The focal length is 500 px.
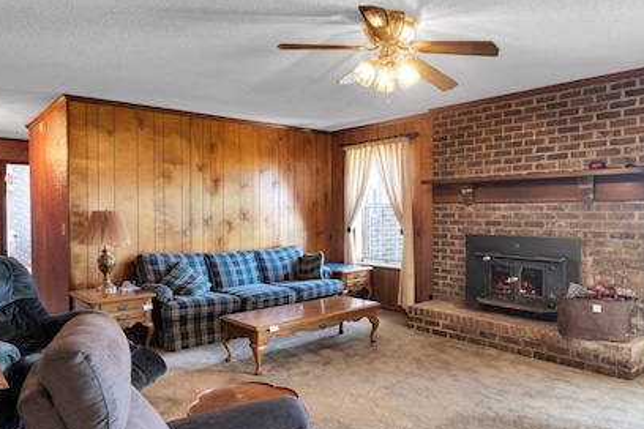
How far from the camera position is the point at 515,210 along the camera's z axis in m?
4.77

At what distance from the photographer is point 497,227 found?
490 cm

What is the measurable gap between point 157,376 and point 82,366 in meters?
2.27

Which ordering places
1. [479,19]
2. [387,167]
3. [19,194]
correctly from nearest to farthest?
1. [479,19]
2. [387,167]
3. [19,194]

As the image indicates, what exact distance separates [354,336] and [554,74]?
3.04 metres

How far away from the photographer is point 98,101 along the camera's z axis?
5.06 m

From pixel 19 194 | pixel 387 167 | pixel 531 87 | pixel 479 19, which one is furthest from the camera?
pixel 19 194

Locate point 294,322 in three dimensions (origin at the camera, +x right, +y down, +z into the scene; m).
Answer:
(-0.22, 0.89, 4.07)

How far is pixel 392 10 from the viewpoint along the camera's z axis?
267 cm

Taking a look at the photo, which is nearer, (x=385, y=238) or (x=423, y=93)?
(x=423, y=93)

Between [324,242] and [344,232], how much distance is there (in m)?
0.39

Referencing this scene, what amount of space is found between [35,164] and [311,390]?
4.61 m

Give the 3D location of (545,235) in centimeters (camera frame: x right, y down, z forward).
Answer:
(210, 20, 451)

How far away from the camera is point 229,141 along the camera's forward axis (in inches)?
239

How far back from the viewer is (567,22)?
2.89 meters

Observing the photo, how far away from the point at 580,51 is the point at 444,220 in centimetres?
241

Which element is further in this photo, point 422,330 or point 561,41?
point 422,330

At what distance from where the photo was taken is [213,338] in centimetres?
487

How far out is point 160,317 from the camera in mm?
4757

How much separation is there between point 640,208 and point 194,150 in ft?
14.7

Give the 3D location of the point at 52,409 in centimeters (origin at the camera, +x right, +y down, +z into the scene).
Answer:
(-62, 45, 120)

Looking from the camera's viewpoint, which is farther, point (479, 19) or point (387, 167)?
point (387, 167)

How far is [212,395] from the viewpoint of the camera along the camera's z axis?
2.48m
